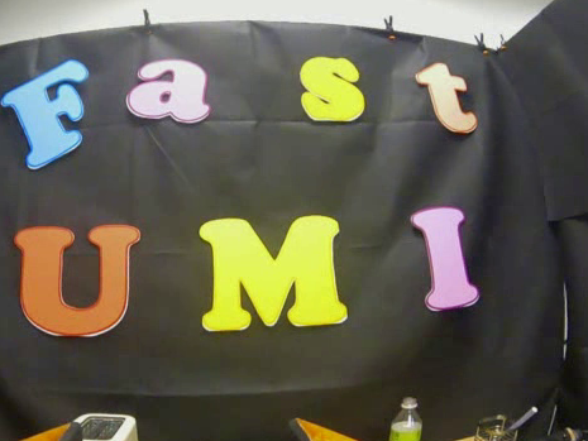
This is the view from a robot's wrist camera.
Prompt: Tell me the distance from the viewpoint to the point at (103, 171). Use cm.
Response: 92.7 cm

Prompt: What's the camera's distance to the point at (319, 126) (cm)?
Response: 107.8 cm

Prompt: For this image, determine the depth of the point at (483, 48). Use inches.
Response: 51.3 in

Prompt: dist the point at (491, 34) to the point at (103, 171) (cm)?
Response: 159.1 cm

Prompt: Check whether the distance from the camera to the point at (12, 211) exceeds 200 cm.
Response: No

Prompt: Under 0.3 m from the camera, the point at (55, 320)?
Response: No

